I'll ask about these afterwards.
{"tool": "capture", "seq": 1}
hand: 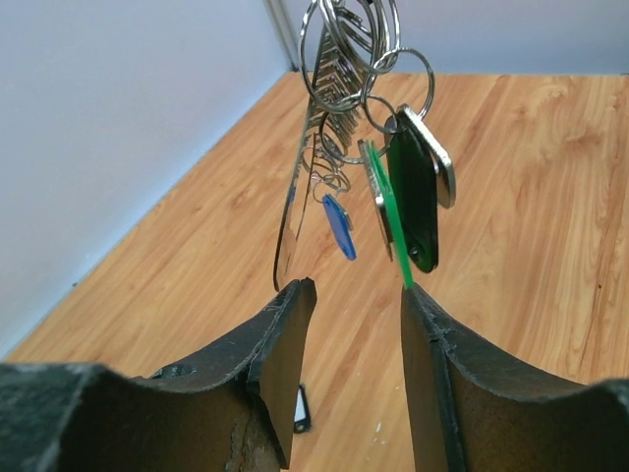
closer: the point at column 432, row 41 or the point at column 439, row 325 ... point at column 439, row 325
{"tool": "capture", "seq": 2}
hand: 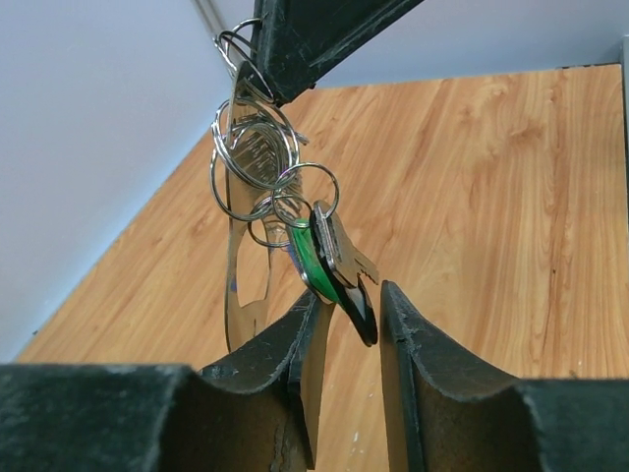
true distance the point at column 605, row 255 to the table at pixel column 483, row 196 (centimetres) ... 15
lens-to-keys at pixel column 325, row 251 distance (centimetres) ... 14
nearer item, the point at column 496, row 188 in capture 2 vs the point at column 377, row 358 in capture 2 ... point at column 377, row 358 in capture 2
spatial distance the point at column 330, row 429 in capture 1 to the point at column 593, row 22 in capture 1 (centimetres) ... 69
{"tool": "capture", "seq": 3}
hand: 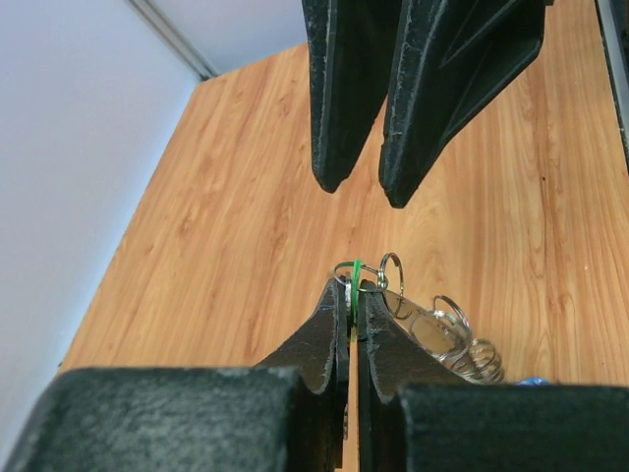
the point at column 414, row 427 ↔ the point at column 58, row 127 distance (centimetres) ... 79
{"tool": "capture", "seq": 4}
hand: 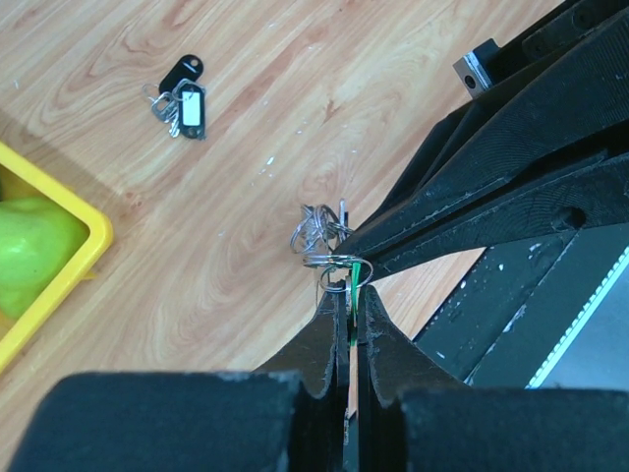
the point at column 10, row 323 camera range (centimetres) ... 37
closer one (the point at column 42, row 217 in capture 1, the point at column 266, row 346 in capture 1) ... point at column 266, row 346 in capture 1
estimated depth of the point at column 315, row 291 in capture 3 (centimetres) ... 45
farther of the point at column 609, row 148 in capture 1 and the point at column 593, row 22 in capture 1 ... point at column 593, row 22 in capture 1
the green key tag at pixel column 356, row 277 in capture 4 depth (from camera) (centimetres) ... 14
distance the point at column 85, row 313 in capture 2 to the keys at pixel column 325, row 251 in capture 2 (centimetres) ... 58
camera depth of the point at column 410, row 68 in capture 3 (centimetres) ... 11
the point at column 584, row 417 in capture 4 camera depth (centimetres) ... 3
